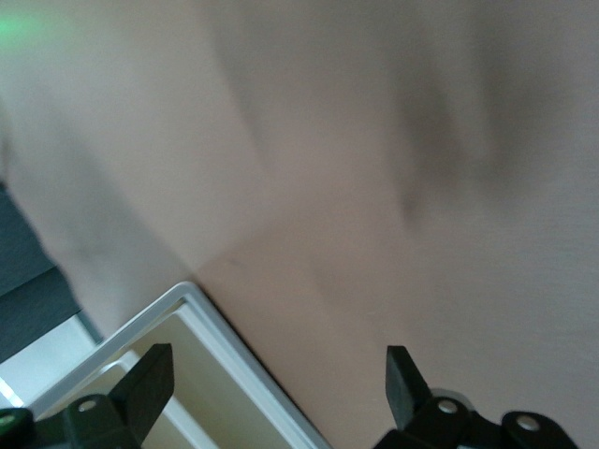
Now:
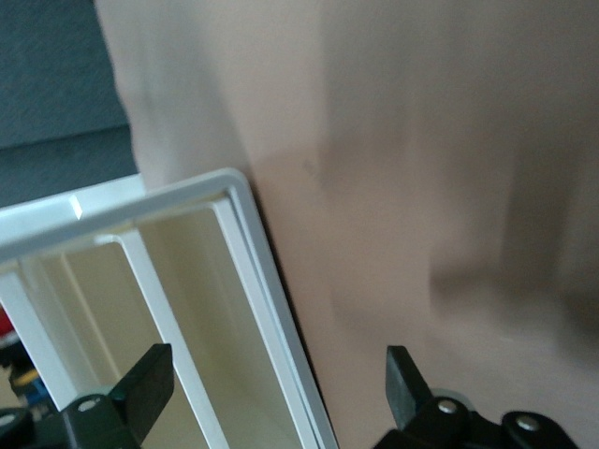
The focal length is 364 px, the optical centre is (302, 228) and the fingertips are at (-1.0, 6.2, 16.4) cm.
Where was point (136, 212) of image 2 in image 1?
[125, 339]
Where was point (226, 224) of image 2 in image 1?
[191, 320]
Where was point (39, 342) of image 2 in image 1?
out of view
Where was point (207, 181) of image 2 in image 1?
[168, 297]
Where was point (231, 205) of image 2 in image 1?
[190, 306]
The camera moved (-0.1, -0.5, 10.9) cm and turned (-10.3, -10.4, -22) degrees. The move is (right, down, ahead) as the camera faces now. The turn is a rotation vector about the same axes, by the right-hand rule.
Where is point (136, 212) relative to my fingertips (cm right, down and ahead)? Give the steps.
In image 1: (125, 339)
Lens distortion: small
Corrected for the turn = (125, 339) rotated by (10.3, 10.4, 22) degrees = (189, 212)
Shift in x = 189 - 136 = 53 px
Pixels from centre = 189 - 302 = -113 px
Depth = (focal length * move right - pixels from centre * move ahead) / shift = (364 * (-0.1) - (-113) * 10.9) / 53 = (-36.4 - (-1231.7)) / 53 = 1195.3 / 53 = 22.6 cm
Right of the camera = (x - centre x) * depth / focal length = (136 - 302) * 22.6 / 364 = -10.3 cm
Down from the camera = (y - centre y) * depth / focal length = (212 - 228) * 22.6 / 364 = -1.0 cm
Offset = (right, down, depth) - fingertips = (-10.3, -1.0, 22.6) - (-1.0, 6.2, 16.4) = (-9.3, -7.2, 6.2) cm
If I closed now, would that point be between the fingertips? no
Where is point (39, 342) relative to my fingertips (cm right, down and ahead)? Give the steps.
In image 1: out of view, so can't triangulate
Depth by eye ~ 20.4 cm
Right of the camera ~ -14.9 cm
Down from the camera ~ 6.5 cm
Offset = (right, down, depth) - fingertips = (-14.9, 6.5, 20.4) - (-1.0, 6.2, 16.4) = (-13.9, 0.3, 4.0) cm
If I closed now, would that point be between the fingertips? no
